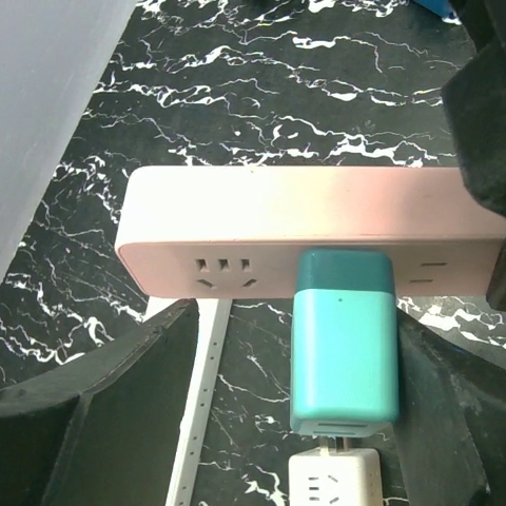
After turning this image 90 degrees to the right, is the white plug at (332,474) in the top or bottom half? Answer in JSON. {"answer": "bottom"}
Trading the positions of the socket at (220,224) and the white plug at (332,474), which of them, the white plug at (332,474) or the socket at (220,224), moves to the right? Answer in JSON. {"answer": "the socket"}
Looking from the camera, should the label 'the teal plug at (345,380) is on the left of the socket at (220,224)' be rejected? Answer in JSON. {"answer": "yes"}
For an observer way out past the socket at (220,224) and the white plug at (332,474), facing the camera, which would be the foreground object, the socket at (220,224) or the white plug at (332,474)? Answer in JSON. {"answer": "the white plug"}
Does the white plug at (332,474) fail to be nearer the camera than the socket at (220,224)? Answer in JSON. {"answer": "yes"}
